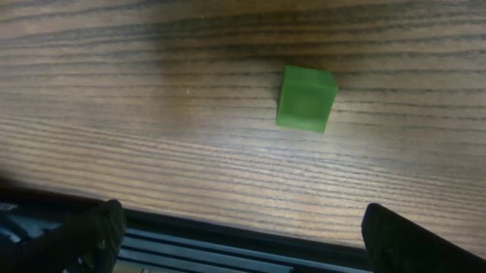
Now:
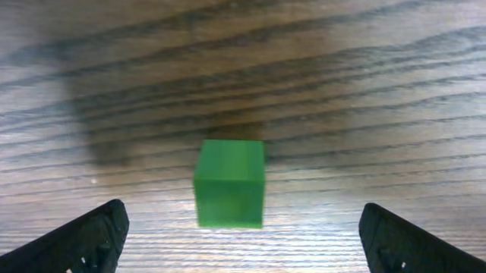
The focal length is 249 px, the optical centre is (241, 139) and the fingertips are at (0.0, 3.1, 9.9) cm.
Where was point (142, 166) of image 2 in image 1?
[230, 83]
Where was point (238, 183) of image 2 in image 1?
[316, 89]
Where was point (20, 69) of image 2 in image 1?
out of view
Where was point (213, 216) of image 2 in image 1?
[292, 114]
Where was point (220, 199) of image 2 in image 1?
[300, 100]
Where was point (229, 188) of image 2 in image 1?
[309, 92]
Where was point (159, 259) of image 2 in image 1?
[216, 173]
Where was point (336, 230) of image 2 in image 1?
[369, 164]
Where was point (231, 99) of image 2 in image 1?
[315, 33]
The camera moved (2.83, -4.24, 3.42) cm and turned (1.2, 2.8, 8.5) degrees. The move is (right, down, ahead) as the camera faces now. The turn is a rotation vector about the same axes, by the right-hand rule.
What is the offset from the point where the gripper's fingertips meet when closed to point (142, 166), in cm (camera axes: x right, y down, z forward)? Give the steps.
In image 1: (230, 83)
Lens distortion: small
Without the rotation = (230, 83) rotated by (-1.2, -2.8, -8.5) degrees = (210, 91)
Shift in y = 91 - 166 = -75 px
Pixels from centre = 91 - 139 = -48 px
Depth = (focal length * move down - pixels from centre * move ahead) / shift = (249 * (-4.24) - (-48) * 3.42) / (-75) = (-1055.76 - (-164.16)) / (-75) = -891.6 / (-75) = 11.9 cm
Right of the camera = (x - centre x) * depth / focal length = (142 - 241) * 11.9 / 249 = -4.7 cm
Down from the camera = (y - centre y) * depth / focal length = (166 - 139) * 11.9 / 249 = 1.3 cm
From the fingertips = (right, down, depth) - fingertips = (-4.7, 1.3, 11.9) - (0.0, 3.1, 9.9) = (-4.7, -1.8, 2.0) cm
Between the fingers? no
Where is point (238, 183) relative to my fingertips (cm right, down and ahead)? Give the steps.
In image 1: (316, 89)
Lens distortion: small
Without the rotation = (316, 89) rotated by (-1.2, -2.8, -8.5) degrees = (295, 86)
Shift in y = 86 - 183 = -97 px
Pixels from centre = 86 - 139 = -53 px
Depth = (focal length * move down - pixels from centre * move ahead) / shift = (249 * (-4.24) - (-53) * 3.42) / (-97) = (-1055.76 - (-181.26)) / (-97) = -874.5 / (-97) = 9.0 cm
Right of the camera = (x - centre x) * depth / focal length = (238 - 241) * 9.0 / 249 = -0.1 cm
Down from the camera = (y - centre y) * depth / focal length = (183 - 139) * 9.0 / 249 = 1.6 cm
From the fingertips = (right, down, depth) - fingertips = (-0.1, 1.6, 9.0) - (0.0, 3.1, 9.9) = (-0.1, -1.5, -0.9) cm
Between the fingers? maybe
